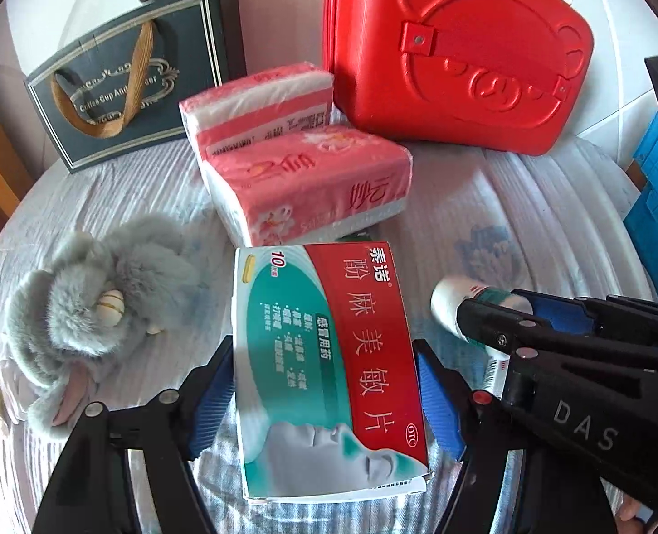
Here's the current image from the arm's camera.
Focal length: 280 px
Is the point at 312,343 less than 8 cm out from the lens? Yes or no?
No.
depth from camera for the point at 429,140
26.3 cm.
Let me know the depth of the point at 200,373.
8.2 cm.
which is deeper the point at 536,167 or the point at 351,160
The point at 536,167.
Estimate how far from the lens the point at 252,197 is.
13.0 cm.
